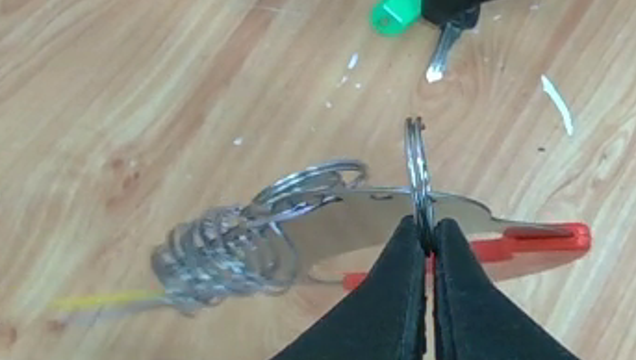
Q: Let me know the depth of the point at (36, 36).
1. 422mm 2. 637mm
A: 1. 422mm
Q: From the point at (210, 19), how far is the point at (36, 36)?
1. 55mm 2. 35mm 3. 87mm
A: 3. 87mm
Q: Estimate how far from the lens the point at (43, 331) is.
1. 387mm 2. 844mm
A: 1. 387mm
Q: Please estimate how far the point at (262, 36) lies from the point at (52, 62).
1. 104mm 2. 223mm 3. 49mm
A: 1. 104mm
